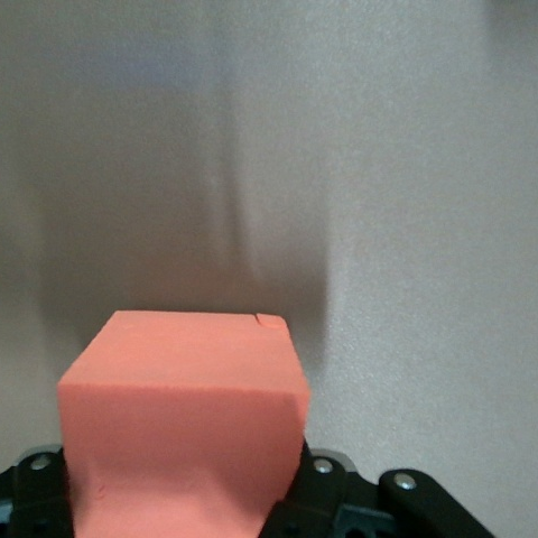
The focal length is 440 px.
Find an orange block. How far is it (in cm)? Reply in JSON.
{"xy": [184, 406], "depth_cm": 10.6}
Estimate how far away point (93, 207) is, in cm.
15.7
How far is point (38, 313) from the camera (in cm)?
16.7
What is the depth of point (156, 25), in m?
0.143
